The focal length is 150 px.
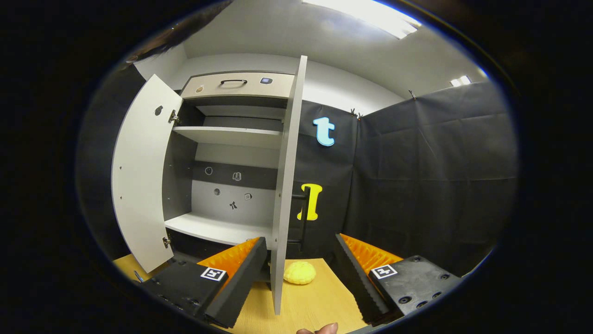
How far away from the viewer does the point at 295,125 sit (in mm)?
225

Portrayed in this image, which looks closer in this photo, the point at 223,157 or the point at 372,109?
the point at 223,157

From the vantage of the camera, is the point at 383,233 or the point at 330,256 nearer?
the point at 383,233

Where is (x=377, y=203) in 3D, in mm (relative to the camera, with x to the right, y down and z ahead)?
(537, 252, 868)

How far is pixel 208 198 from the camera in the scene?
669mm

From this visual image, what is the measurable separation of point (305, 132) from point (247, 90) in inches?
27.81

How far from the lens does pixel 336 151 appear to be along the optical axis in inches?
45.71

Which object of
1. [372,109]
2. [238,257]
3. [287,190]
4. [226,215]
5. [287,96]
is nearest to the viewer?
[238,257]

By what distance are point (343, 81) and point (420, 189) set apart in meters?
2.34

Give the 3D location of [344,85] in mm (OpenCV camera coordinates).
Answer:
(796, -1610, 2024)

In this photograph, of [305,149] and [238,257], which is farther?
[305,149]

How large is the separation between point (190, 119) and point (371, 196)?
1.20m

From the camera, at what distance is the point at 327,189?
1.12 m

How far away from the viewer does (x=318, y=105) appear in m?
1.18

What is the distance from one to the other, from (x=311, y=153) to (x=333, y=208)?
0.52m

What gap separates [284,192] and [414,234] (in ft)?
2.64

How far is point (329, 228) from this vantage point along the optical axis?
43.43 inches

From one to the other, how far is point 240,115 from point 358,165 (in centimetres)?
95.0

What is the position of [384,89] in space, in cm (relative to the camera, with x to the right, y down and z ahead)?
(187.3, -196.2, 233.8)

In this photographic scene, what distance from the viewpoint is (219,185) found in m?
0.69

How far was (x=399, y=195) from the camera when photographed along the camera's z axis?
0.72 metres

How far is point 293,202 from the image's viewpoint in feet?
3.43

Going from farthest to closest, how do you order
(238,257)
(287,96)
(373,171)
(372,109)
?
(372,109)
(373,171)
(287,96)
(238,257)
